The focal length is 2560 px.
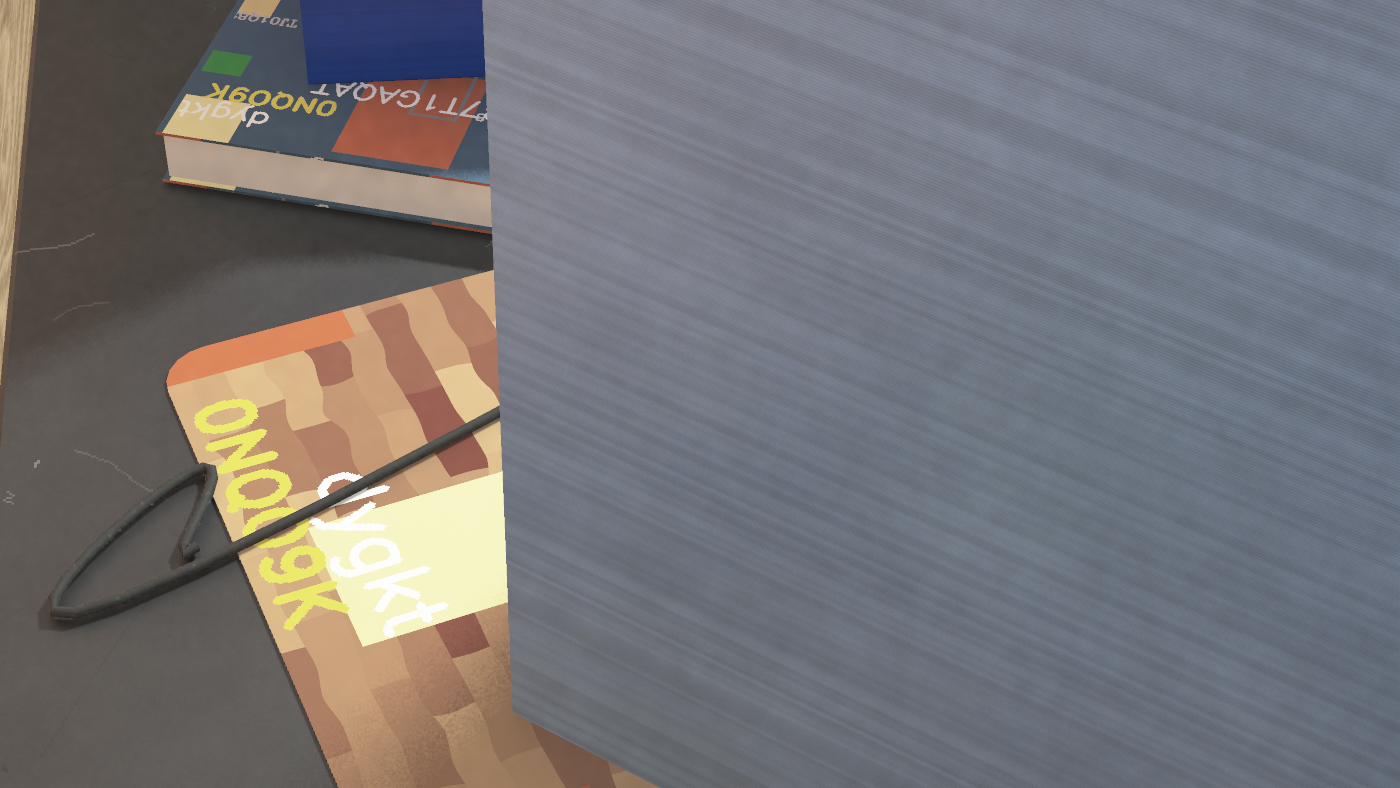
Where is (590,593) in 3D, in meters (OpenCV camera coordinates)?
(-0.025, 0.046, 0.588)

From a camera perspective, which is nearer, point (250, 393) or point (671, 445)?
point (671, 445)

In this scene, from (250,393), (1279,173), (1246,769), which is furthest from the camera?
(250,393)

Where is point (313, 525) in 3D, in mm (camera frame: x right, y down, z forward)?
(-103, 35, 682)

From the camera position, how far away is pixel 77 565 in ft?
2.19

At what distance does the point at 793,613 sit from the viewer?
55.2 centimetres

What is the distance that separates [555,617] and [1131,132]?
227 millimetres

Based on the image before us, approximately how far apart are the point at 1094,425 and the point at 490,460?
10.48 inches

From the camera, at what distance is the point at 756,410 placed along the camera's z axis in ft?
1.70

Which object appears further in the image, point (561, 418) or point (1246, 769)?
point (561, 418)

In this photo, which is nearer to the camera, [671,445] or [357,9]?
[671,445]

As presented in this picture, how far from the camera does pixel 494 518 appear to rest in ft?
2.25

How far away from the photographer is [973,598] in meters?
0.52

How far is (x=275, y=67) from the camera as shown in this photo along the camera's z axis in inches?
31.53

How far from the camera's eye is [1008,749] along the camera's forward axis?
53.9 cm

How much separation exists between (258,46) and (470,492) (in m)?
0.20

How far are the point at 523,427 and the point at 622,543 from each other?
0.03 m

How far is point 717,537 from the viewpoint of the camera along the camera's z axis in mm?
550

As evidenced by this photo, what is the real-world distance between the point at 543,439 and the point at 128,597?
6.04 inches

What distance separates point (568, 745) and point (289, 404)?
0.480 feet

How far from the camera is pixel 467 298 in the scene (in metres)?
0.75

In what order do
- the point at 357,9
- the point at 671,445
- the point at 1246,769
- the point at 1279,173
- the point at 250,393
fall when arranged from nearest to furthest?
1. the point at 1279,173
2. the point at 1246,769
3. the point at 671,445
4. the point at 250,393
5. the point at 357,9

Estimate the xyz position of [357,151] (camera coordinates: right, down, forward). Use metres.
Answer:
(-0.103, -0.073, 0.770)
